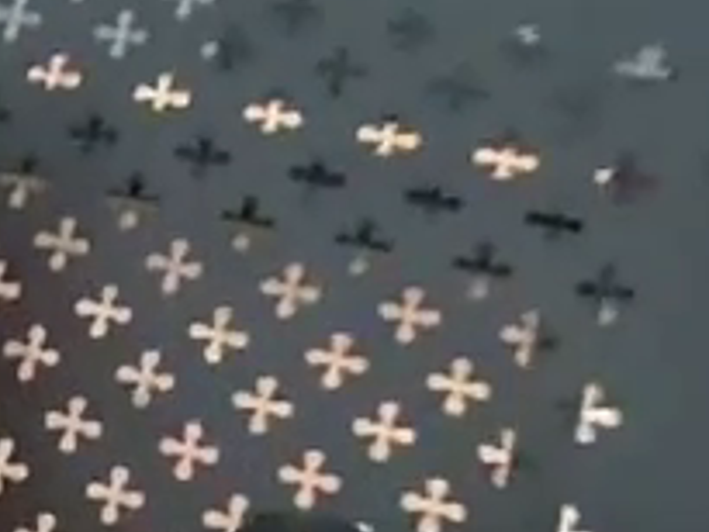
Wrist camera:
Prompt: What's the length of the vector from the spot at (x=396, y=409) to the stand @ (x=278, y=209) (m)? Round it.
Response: Roughly 0.03 metres in a straight line.

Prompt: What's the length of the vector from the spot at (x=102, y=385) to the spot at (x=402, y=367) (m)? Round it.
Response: Roughly 0.04 metres in a straight line.

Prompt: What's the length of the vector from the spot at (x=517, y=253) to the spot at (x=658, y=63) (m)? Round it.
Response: Roughly 0.03 metres in a straight line.

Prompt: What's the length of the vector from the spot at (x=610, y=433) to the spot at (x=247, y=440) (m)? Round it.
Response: Roughly 0.05 metres in a straight line.

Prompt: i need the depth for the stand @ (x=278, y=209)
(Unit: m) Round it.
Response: The stand @ (x=278, y=209) sits about 0.15 metres away.

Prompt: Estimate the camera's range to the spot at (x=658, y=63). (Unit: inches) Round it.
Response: It's 6 inches away.

